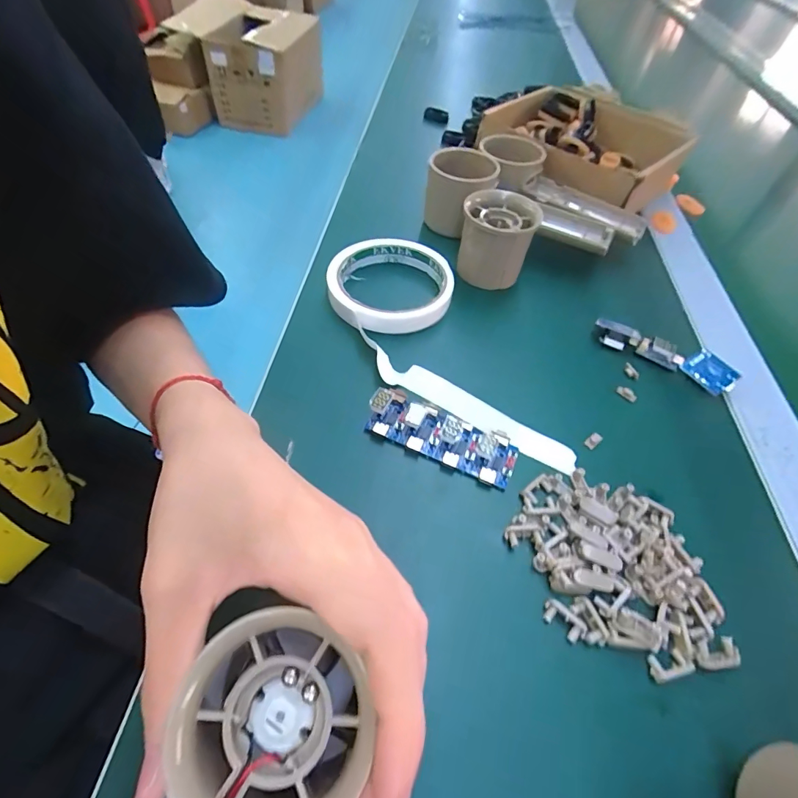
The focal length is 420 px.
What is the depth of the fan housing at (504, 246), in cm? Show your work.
Edge pixels: (497, 188), (497, 290)
Real size ≈ 7.8 cm
Apparent size = 290 − 188 = 102 px
Distance from the camera = focal length × real size ÷ apparent size = 420 × 7.8 ÷ 102 = 32.1 cm
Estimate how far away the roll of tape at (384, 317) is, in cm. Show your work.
Edge pixels: (326, 284), (454, 284)
Real size ≈ 9.6 cm
Apparent size = 454 − 326 = 128 px
Distance from the camera = focal length × real size ÷ apparent size = 420 × 9.6 ÷ 128 = 31.5 cm
